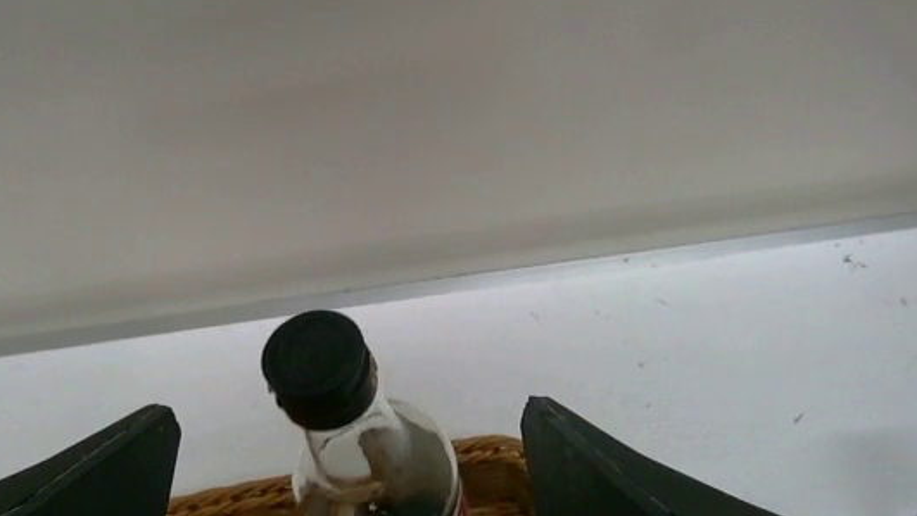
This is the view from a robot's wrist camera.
**Question:** Quick check: width of the black cap?
**Answer:** 1.1 in

**Question:** For this image, determine the depth of the black cap.
**Answer:** 7.6 in

